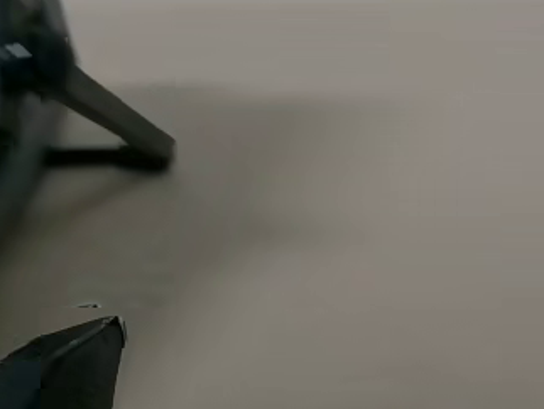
Which is more close to camera, point (19, 406) or point (331, 161)?
Answer: Point (19, 406)
How far apart are point (331, 161) and point (39, 384) in real space, point to point?
Answer: 18.9 cm
farther from camera: point (43, 374) or point (88, 193)?
Answer: Point (88, 193)
